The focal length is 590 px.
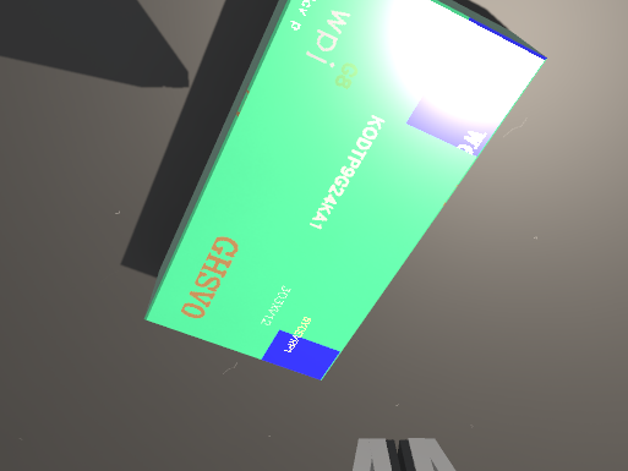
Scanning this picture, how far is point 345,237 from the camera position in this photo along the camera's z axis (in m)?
0.192

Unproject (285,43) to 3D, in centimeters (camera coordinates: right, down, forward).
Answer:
(-0.8, -5.2, 15.8)

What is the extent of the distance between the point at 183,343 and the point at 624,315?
188mm

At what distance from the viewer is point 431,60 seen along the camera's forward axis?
0.531 ft

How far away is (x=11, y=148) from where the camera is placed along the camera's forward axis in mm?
204

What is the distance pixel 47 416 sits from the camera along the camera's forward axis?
27.8 cm

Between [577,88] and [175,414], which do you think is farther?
[175,414]

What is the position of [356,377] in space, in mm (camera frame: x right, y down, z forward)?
(19, 64, 271)

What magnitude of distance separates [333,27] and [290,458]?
0.727 ft

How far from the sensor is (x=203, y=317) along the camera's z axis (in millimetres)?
208

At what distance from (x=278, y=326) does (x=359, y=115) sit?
0.083 metres

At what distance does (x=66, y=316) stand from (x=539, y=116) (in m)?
0.201

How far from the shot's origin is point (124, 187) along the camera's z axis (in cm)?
21.4

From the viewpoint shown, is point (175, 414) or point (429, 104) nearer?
point (429, 104)

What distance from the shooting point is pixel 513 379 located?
275 mm

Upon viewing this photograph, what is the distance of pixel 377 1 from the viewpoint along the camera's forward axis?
0.502 feet

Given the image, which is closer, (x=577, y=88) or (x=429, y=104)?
(x=429, y=104)
